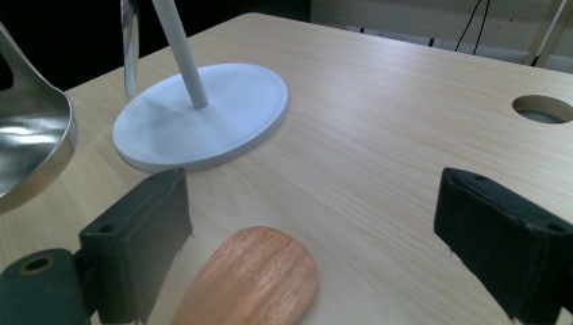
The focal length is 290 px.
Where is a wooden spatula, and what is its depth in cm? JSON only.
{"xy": [256, 283], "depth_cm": 18.9}
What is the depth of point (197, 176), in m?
0.28
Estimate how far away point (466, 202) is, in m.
0.08
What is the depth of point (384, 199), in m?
0.23
